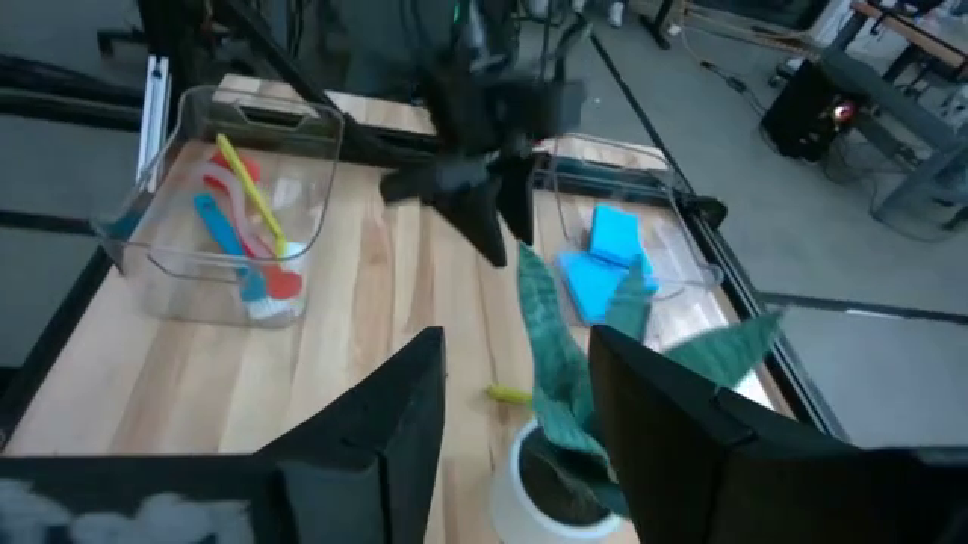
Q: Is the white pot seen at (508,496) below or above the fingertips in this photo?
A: Below
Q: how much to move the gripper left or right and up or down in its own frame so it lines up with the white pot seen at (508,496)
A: Right: 0.4 in, then down: 8.8 in
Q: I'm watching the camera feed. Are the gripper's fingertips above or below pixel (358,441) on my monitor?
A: Above
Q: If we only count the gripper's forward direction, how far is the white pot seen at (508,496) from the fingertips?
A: About 7.1 in
